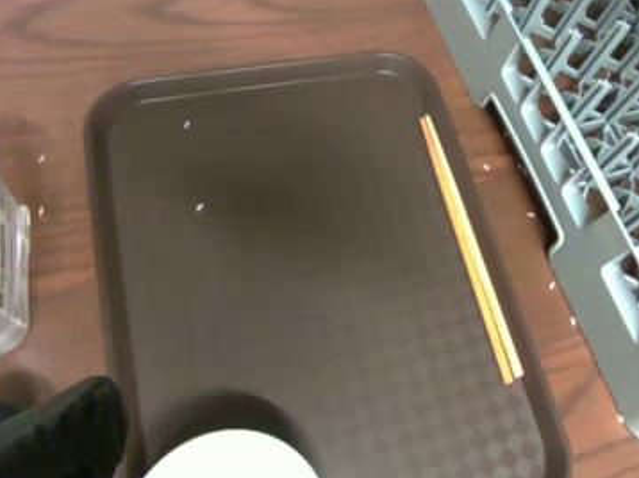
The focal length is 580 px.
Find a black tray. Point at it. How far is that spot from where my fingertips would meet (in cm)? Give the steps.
Where the fingertips would meet: at (396, 409), depth ≈ 9.5 cm
Black tray: at (293, 316), depth ≈ 43.8 cm
Forward = object depth - fingertip depth = 43.8 - 9.5 = 34.3 cm
Right of the fingertips ≈ -8.1 cm
Down from the fingertips ≈ 5.1 cm
Distance = sqrt(forward^2 + right^2 + down^2) = sqrt(34.3^2 + (-8.1)^2 + 5.1^2) = 35.6 cm
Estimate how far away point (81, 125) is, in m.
0.47
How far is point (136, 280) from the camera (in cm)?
42.6
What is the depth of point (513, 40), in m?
0.48
